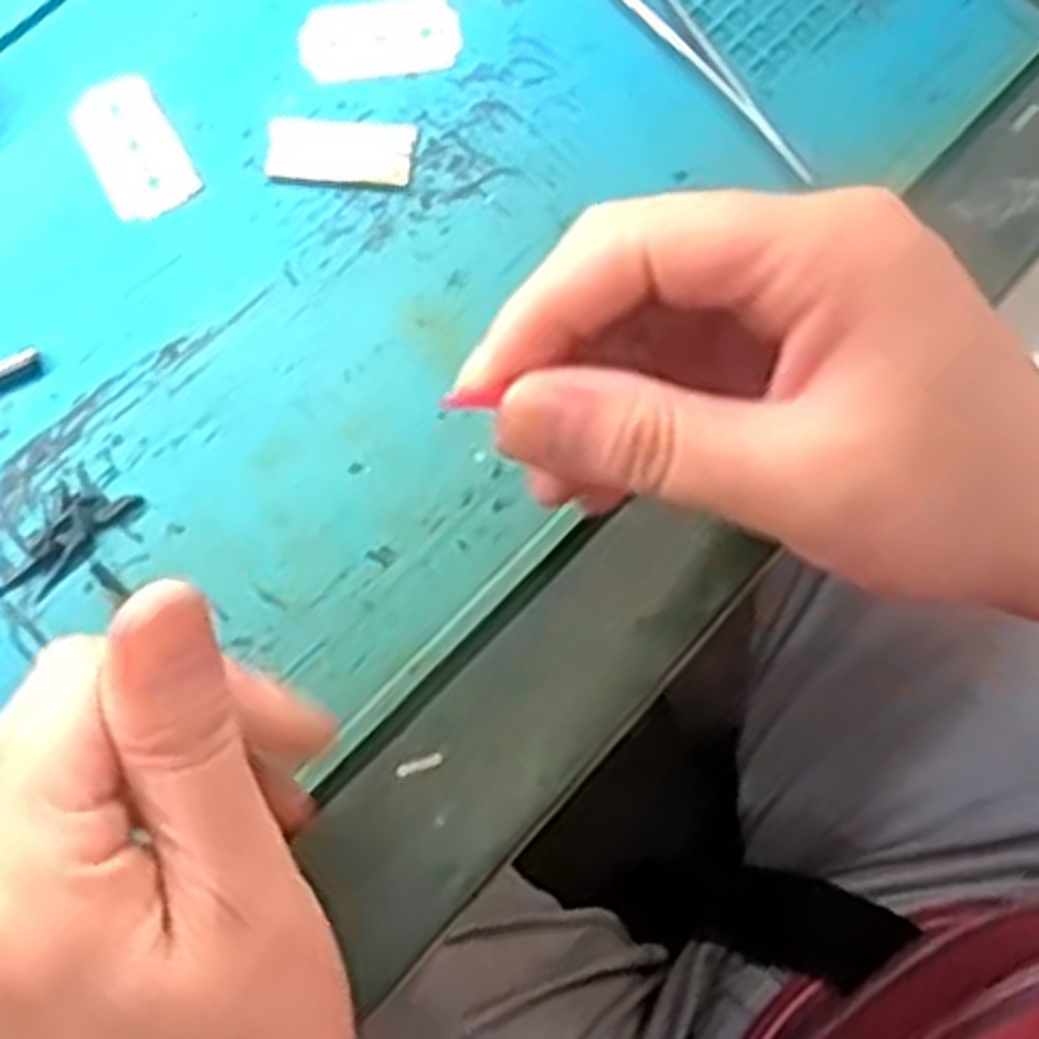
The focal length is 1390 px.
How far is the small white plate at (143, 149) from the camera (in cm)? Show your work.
Endpoints: (98, 84), (167, 215)
Actual span ≈ 4.0 cm
Span in pixels = √((167 − 98)² + (215 − 84)²) = 148 px
Depth = focal length × actual span / span in pixels = 1390 × 4.0 / 148 = 37.6 cm
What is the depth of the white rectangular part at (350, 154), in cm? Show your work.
Endpoints: (266, 151), (415, 157)
Actual span ≈ 4.0 cm
Span in pixels = √((415 − 266)² + (157 − 151)²) = 149 px
Depth = focal length × actual span / span in pixels = 1390 × 4.0 / 149 = 37.3 cm
